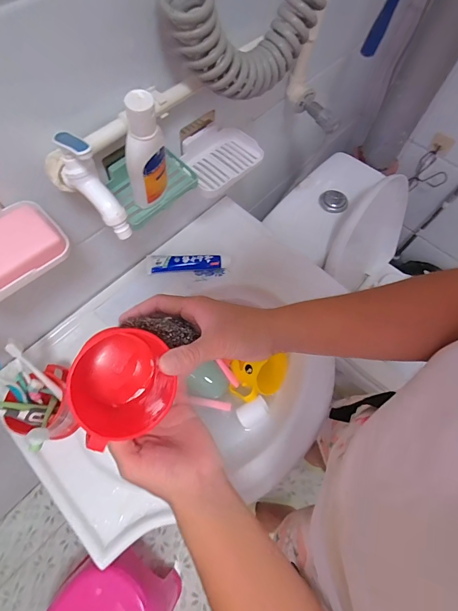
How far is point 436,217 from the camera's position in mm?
1201

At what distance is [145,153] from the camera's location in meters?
0.369

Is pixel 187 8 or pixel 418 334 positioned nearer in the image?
pixel 418 334

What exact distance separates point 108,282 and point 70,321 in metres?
0.104

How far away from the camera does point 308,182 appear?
2.787 ft

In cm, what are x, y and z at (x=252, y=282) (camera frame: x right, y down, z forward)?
(4.7, -4.8, 70.0)

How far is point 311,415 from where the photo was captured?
0.626 m

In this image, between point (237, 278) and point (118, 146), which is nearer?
point (118, 146)

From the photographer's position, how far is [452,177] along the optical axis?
1.066 meters

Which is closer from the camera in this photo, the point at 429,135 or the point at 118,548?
the point at 118,548

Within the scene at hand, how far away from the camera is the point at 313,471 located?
1.275 m

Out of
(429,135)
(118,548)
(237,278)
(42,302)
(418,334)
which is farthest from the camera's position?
(429,135)

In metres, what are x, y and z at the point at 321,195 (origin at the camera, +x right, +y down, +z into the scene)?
(0.232, -0.280, 0.848)

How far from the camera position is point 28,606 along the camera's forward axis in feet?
3.611

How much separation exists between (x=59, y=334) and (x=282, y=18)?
62.3 centimetres

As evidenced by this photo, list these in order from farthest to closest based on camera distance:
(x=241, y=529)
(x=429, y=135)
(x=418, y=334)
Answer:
(x=429, y=135) > (x=418, y=334) > (x=241, y=529)

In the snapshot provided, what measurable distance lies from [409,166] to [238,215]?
756 millimetres

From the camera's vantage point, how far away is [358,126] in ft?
3.899

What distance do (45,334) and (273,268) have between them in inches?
18.10

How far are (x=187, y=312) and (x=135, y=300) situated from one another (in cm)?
37.5

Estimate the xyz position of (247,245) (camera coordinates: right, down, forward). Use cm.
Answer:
(3.8, -12.9, 72.2)

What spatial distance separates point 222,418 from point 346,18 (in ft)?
2.827

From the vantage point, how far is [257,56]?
16.92 inches
